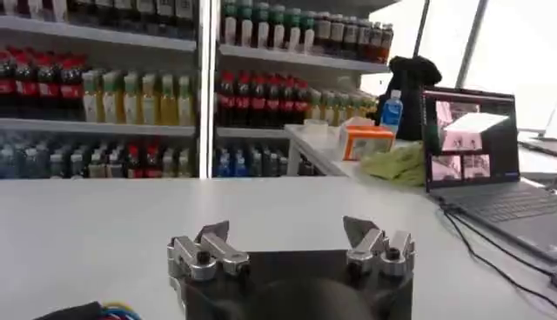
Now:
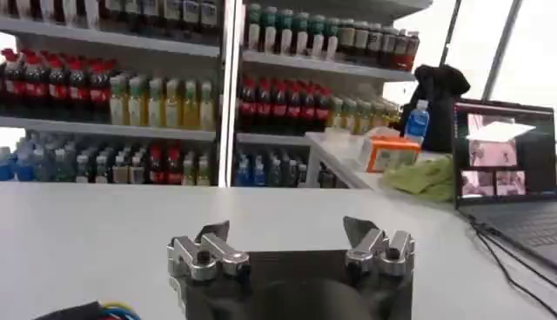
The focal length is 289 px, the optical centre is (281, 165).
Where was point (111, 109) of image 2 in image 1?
[85, 105]
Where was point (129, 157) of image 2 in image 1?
[105, 155]
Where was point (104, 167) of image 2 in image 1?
[79, 166]
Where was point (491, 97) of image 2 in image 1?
[463, 88]
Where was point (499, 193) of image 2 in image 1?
[466, 176]
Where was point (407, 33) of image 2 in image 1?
[382, 26]
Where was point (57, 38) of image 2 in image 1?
[23, 32]
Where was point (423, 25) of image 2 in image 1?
[397, 17]
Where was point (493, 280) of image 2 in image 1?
[457, 254]
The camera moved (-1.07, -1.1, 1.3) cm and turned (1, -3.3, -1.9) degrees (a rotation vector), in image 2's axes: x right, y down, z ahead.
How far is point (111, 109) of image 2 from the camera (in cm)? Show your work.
Match in image 1: (85, 105)
Lens distortion: small
With the camera's turn undone = (85, 105) rotated by (-1, 3.3, 1.9) degrees = (111, 106)
Parallax in y = 106 - 109 = -3 px, too small to triangulate
Estimated depth ≈ 118.2 cm
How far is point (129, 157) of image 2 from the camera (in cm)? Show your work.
Match in image 1: (105, 155)
Lens distortion: small
With the camera's turn undone = (105, 155) rotated by (-1, 3.3, 1.9) degrees = (127, 155)
Parallax in x = 127 - 129 = -2 px, too small to triangulate
Estimated depth ≈ 129.8 cm
